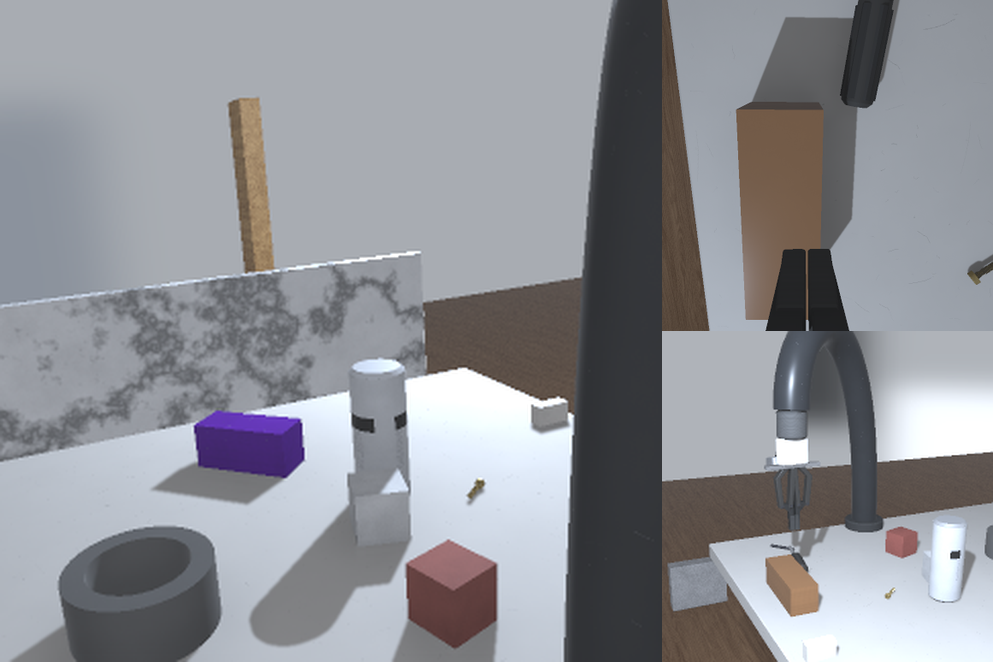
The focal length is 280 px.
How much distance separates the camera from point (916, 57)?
0.184 meters

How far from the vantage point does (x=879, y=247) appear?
0.225m

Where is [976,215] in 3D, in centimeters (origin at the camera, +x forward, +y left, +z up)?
(22.3, -11.0, -3.7)

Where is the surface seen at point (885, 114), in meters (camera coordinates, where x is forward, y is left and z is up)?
(0.193, -0.039, 0.035)

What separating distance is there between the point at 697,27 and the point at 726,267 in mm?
174

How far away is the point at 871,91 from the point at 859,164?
0.182 ft

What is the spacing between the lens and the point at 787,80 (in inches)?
7.11

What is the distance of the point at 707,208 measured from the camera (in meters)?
0.204

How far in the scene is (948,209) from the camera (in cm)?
21.9

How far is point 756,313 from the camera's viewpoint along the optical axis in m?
0.179

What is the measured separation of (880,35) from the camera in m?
0.158

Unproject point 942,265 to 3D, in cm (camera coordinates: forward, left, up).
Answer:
(23.4, -8.9, -7.7)

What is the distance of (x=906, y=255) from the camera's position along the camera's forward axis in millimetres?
229

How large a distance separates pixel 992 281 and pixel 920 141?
0.132m

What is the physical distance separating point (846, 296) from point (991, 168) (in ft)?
0.480

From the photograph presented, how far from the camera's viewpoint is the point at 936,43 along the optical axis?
18.2cm

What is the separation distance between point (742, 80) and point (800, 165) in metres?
0.074
